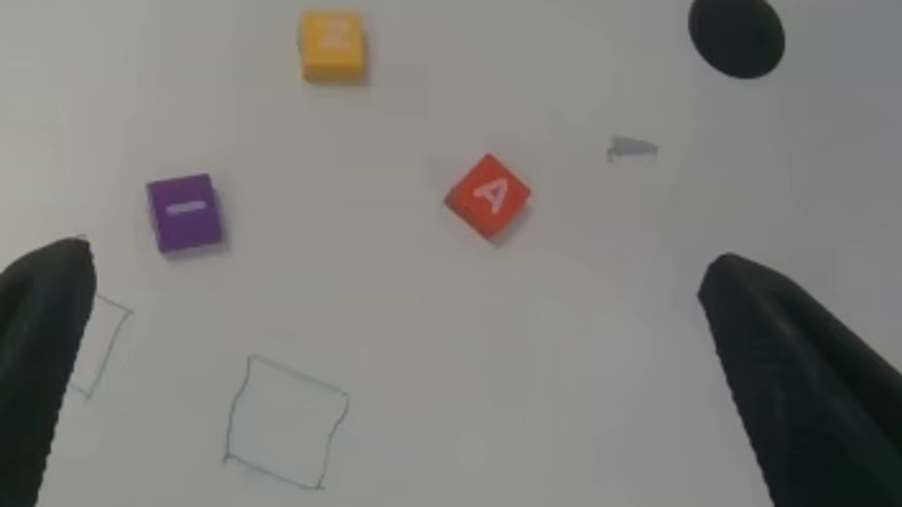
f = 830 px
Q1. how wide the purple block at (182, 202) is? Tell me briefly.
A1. The purple block at (182, 202) is roughly 2.9 cm across.

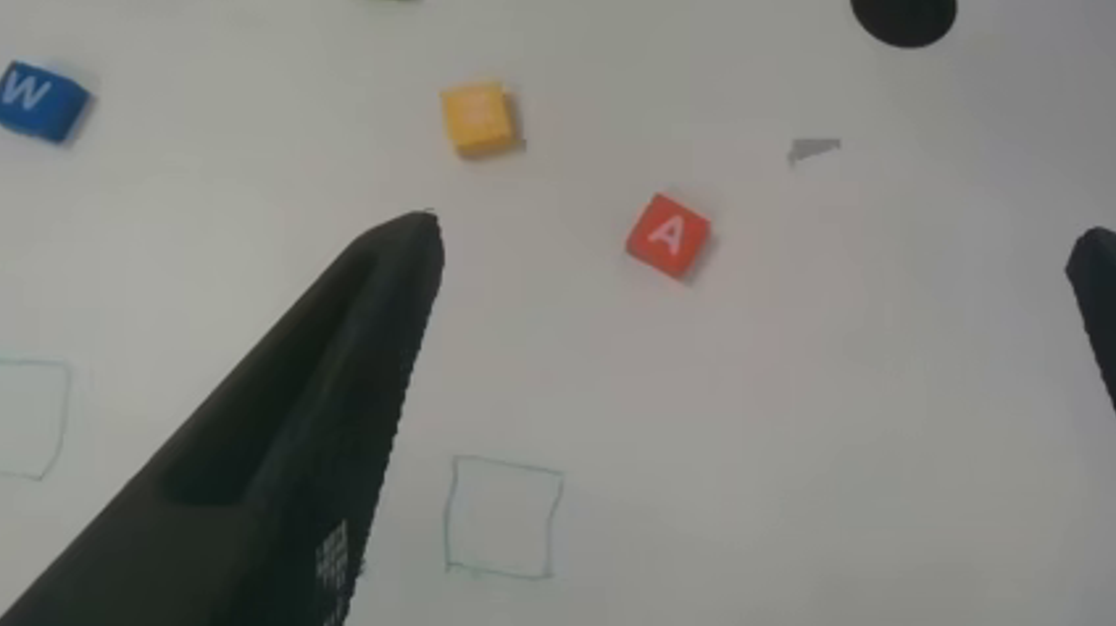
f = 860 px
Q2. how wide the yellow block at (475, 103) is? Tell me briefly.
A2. The yellow block at (475, 103) is roughly 3.0 cm across.

